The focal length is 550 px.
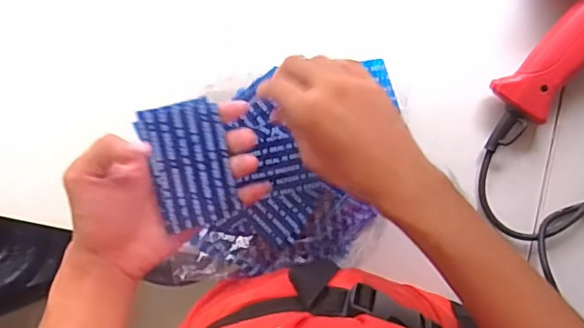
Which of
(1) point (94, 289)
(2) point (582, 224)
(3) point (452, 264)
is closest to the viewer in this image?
(3) point (452, 264)

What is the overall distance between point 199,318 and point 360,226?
15.9 centimetres

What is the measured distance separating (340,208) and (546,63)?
0.737 feet

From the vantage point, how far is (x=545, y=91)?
1.552 ft

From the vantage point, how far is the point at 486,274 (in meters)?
0.355

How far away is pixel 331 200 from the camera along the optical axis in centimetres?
48.9

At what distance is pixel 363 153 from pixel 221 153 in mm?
122

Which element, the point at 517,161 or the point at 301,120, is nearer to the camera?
the point at 301,120

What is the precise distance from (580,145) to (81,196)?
43.0 centimetres

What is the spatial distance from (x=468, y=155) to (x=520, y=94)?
2.86 inches

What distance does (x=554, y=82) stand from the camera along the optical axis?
469mm

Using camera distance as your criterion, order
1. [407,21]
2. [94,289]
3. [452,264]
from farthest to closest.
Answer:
1. [407,21]
2. [94,289]
3. [452,264]

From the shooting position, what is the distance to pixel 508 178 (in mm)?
505

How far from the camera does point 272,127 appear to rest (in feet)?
1.629

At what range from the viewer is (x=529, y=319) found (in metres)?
0.339

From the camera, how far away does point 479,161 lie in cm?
50.0

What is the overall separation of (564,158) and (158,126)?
362mm

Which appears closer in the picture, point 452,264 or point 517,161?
point 452,264

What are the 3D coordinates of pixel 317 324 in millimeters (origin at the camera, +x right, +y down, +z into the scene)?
(17, 104, 357)

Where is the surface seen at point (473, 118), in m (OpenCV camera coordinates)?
(0.172, -0.043, 0.508)

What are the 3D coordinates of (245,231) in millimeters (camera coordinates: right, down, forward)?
(-40, 61, 506)

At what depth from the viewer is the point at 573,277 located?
0.486 meters

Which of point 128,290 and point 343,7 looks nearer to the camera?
point 128,290
